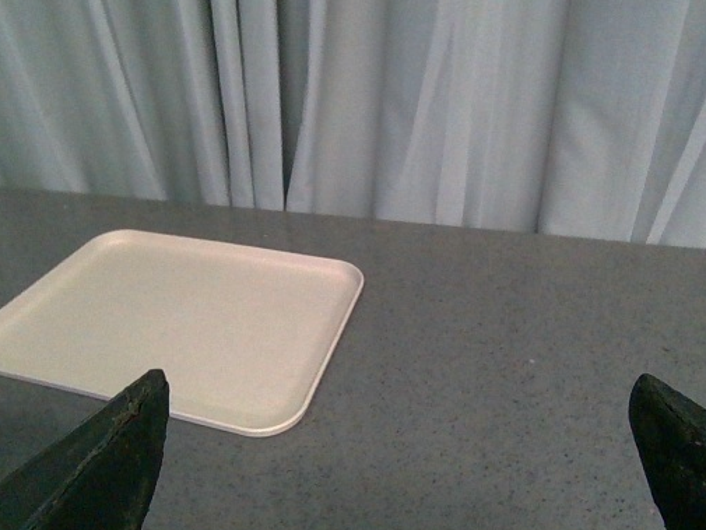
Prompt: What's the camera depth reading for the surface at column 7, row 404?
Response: The camera depth at the surface at column 7, row 404 is 41.7 cm.

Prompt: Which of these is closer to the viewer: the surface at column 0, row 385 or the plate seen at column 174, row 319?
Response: Looking at the surface at column 0, row 385 and the plate seen at column 174, row 319, the camera sits closer to the surface at column 0, row 385.

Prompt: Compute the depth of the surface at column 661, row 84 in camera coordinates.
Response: Looking through the camera, the surface at column 661, row 84 is about 49.0 cm away.

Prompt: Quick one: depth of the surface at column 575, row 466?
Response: The distance from the camera to the surface at column 575, row 466 is 36.8 cm.

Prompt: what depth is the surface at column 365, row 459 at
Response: From the viewpoint of this photo, the surface at column 365, row 459 is 37.4 cm away.

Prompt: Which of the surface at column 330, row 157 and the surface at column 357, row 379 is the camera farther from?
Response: Out of the surface at column 330, row 157 and the surface at column 357, row 379, the one further from the camera is the surface at column 330, row 157.

